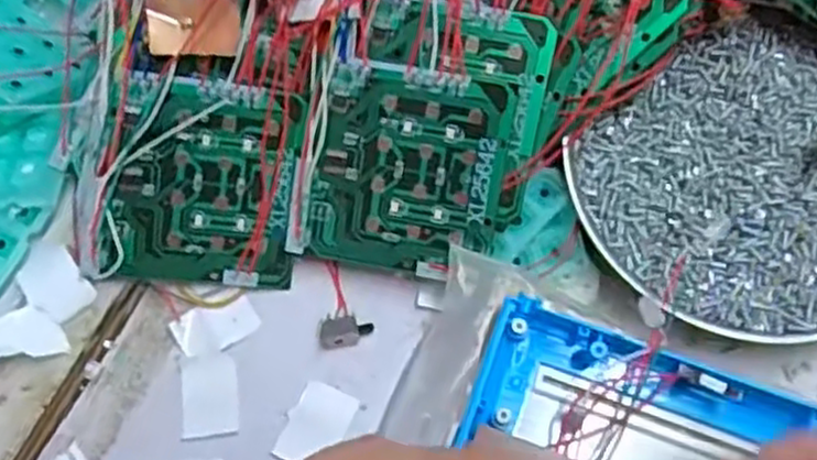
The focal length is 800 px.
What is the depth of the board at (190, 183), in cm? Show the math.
Endpoints: (207, 79), (207, 281)
True size ≈ 7.2 cm
Size in pixels = 281 − 79 = 202 px
Depth = focal length × true size ÷ size in pixels = 800 × 7.2 ÷ 202 = 28.5 cm
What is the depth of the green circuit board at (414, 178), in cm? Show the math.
Endpoints: (309, 192), (522, 192)
True size ≈ 7.6 cm
Size in pixels = 522 − 309 = 213 px
Depth = focal length × true size ÷ size in pixels = 800 × 7.6 ÷ 213 = 28.5 cm
